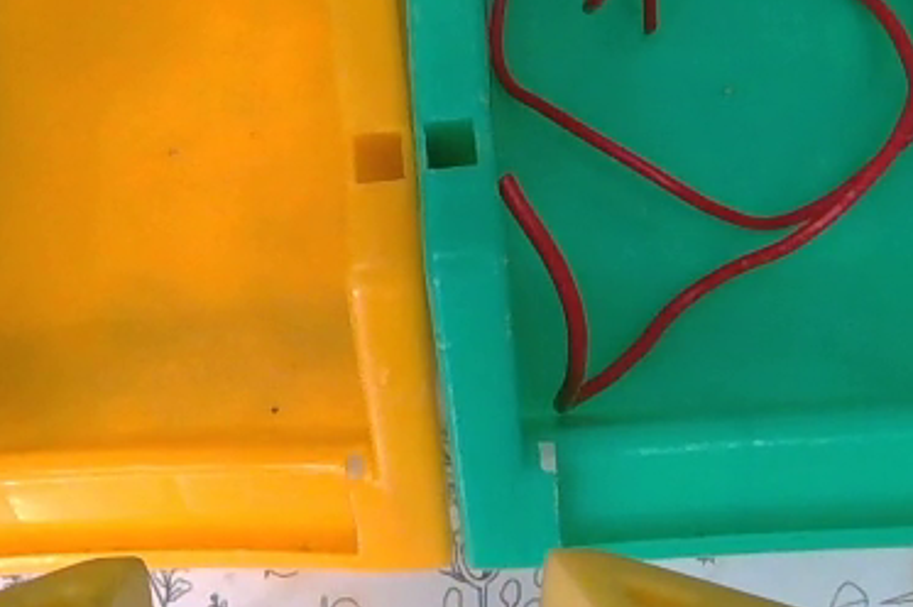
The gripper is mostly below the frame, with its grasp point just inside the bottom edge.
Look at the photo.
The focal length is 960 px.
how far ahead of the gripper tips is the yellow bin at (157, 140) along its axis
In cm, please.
13.8 cm
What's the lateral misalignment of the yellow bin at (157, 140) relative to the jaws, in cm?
4.1 cm left
